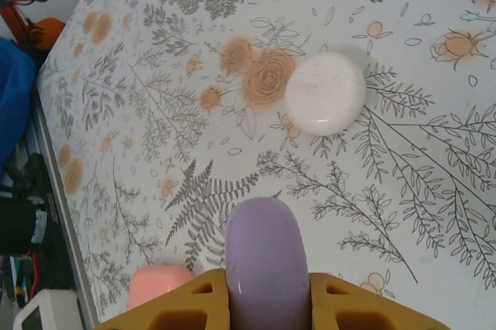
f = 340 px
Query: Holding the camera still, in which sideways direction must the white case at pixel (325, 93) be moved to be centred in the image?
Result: left
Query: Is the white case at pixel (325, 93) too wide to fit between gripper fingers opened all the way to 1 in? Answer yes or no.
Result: yes
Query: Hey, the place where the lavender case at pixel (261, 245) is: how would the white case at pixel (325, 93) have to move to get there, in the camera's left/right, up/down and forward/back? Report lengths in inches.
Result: left 1.3, down 2.3, back 4.3
